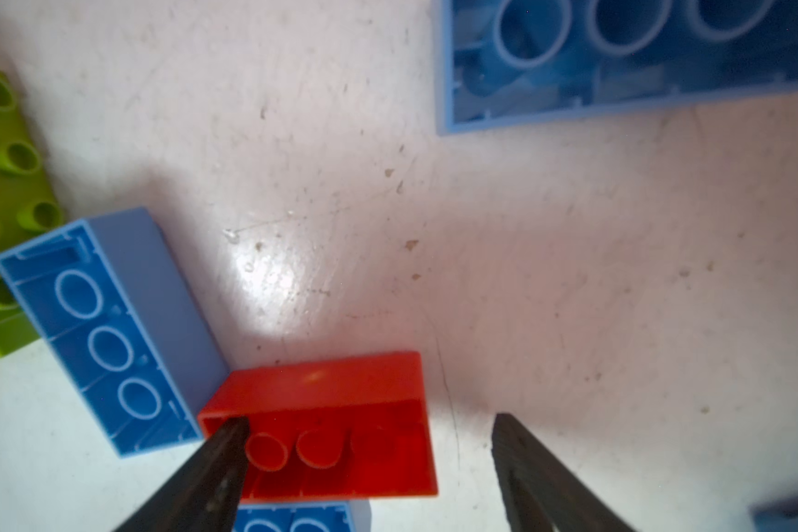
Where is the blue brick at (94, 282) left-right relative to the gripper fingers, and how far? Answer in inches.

Looks like 2.7 in to the left.

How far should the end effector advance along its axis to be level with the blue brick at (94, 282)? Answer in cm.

It's 0.8 cm.

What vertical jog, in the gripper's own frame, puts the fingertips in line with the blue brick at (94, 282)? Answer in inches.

Move the gripper 1.8 in up.

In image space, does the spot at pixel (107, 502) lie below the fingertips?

Yes.

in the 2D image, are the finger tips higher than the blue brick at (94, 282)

No.

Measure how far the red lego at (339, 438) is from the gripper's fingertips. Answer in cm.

About 1.3 cm.

